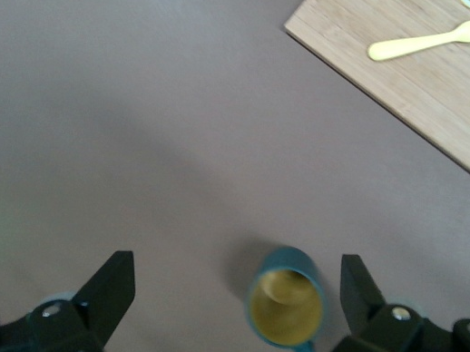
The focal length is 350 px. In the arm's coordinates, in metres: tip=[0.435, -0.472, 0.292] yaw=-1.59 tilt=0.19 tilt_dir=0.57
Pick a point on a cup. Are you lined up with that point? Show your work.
Cup: at (285, 303)
Spot straight below the gripper: (277, 201)
Offset right in the image ≈ 0.007 m
Offset up in the image ≈ -0.123 m
Image right, in the arm's axes = (cos(yaw), sin(yaw)) = (cos(-1.59), sin(-1.59)) = (-0.019, -1.000)
Image up, in the arm's axes = (-sin(yaw), cos(yaw)) = (1.000, -0.019)
Move = offset right × image right + offset up × image up = 0.007 × (-0.019, -1.000) + (-0.123) × (1.000, -0.019) = (-0.123, -0.005) m
Target = tip + move = (0.435, -0.472) + (-0.123, -0.005) = (0.312, -0.477) m
Distance to move = √((-0.123)² + (-0.005)²) = 0.123 m
Lined up (within 0.02 m)? 0.123 ≥ 0.02, so no
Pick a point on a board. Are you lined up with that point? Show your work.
Board: at (438, 54)
Spot straight below the gripper: (277, 201)
Offset right in the image ≈ 0.204 m
Offset up in the image ≈ 0.178 m
Image right, in the arm's axes = (cos(yaw), sin(yaw)) = (cos(-1.59), sin(-1.59)) = (-0.019, -1.000)
Image up, in the arm's axes = (-sin(yaw), cos(yaw)) = (1.000, -0.019)
Move = offset right × image right + offset up × image up = 0.204 × (-0.019, -1.000) + 0.178 × (1.000, -0.019) = (0.174, -0.207) m
Target = tip + move = (0.435, -0.472) + (0.174, -0.207) = (0.609, -0.679) m
Distance to move = √(0.174² + (-0.207)²) = 0.270 m
Lined up (within 0.02 m)? 0.270 ≥ 0.02, so no
